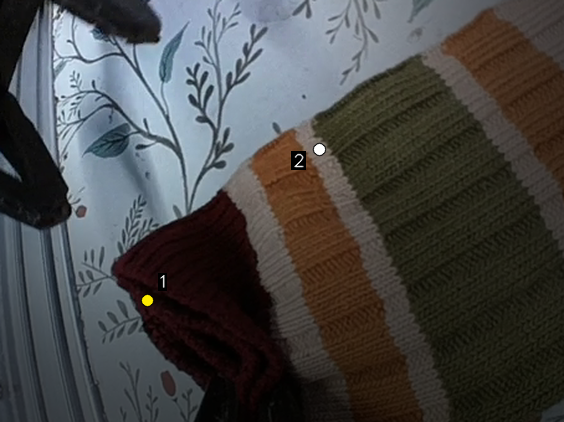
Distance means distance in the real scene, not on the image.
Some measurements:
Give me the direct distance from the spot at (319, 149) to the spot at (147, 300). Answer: 2.2 in.
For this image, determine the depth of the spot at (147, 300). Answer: 3.8 in.
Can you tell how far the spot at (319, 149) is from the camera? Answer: 4.0 in.
